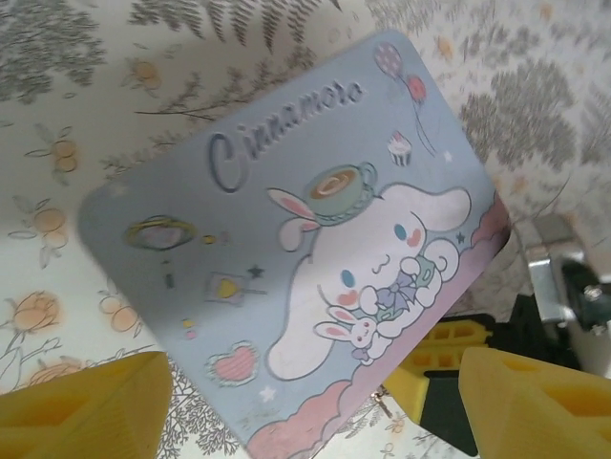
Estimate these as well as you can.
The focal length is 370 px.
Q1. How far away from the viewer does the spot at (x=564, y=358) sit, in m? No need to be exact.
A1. 0.18 metres

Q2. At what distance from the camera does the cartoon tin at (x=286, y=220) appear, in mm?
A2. 149 millimetres

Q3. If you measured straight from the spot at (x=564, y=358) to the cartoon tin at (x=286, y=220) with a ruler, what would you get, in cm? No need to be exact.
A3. 15 centimetres

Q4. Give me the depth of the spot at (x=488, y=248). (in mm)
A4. 191 millimetres

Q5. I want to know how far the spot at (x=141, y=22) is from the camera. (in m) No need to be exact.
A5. 0.21 metres

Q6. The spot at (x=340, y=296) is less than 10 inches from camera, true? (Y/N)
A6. Y

